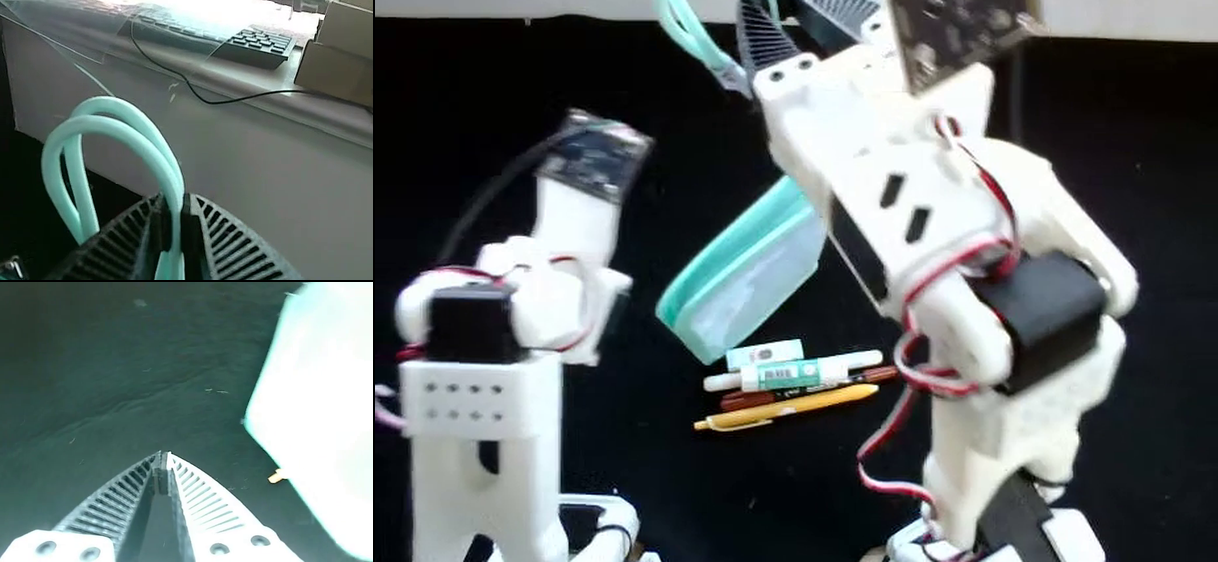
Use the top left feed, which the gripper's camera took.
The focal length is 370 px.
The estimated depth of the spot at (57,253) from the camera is 54.1 cm.
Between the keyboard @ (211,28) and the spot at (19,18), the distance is 26.1 cm.
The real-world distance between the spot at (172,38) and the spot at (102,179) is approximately 34.0 cm.
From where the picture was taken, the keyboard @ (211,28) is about 47.7 cm away.
